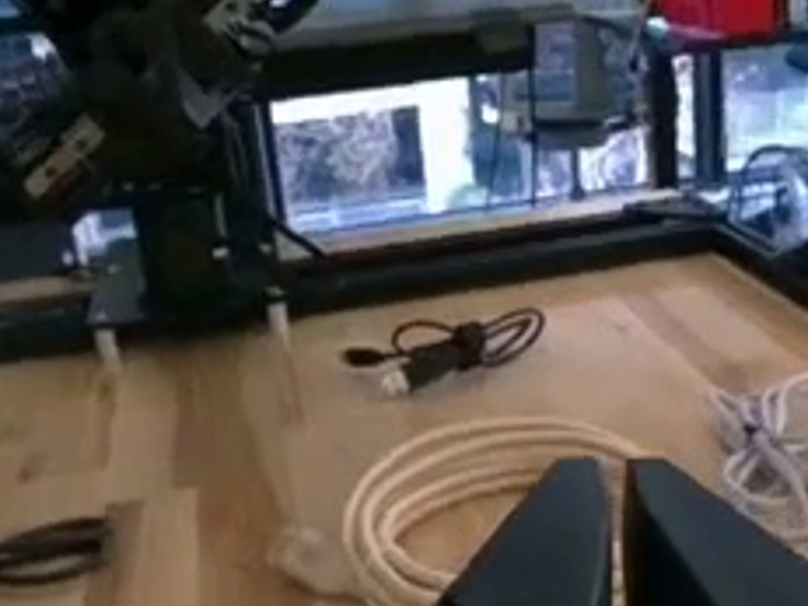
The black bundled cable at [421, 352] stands 20mm high.
